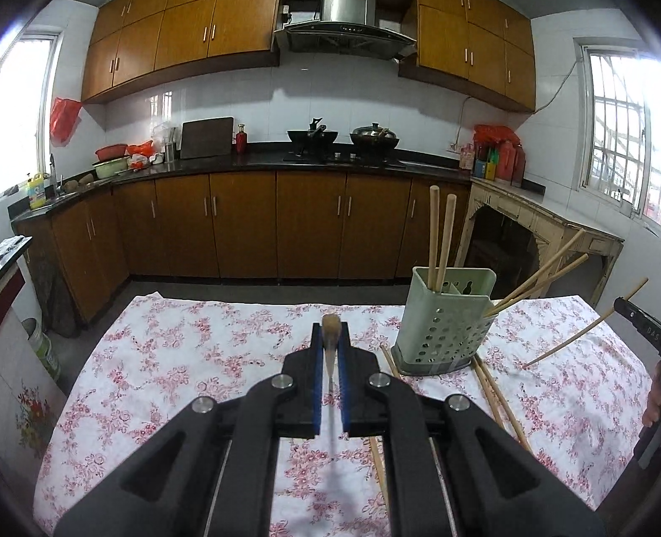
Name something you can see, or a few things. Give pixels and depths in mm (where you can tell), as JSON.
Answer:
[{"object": "cloth", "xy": [583, 334]}, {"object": "thin wooden chopstick", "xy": [331, 336], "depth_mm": 121}, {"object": "holder", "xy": [443, 337], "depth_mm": 299}]

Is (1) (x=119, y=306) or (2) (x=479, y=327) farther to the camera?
(1) (x=119, y=306)

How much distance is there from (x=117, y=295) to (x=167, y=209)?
73.9cm

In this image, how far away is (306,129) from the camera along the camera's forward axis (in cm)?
167.1

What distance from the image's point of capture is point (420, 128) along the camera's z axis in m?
1.716

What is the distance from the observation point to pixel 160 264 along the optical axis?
147.4 centimetres

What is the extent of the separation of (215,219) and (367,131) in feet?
3.453

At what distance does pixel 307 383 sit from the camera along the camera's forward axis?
81mm

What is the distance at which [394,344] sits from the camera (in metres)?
0.367

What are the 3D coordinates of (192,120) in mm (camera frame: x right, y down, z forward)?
(-1056, -1134, 1526)

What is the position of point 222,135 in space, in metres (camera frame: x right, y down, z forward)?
(-0.781, -0.964, 1.578)

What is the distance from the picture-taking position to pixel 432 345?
0.998 ft

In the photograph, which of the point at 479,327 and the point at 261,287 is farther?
the point at 261,287

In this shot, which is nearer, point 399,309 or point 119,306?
point 399,309

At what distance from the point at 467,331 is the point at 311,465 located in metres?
0.247

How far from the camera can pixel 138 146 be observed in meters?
1.440

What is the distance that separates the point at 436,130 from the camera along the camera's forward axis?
172.7 centimetres

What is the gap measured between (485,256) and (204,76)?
7.490 feet
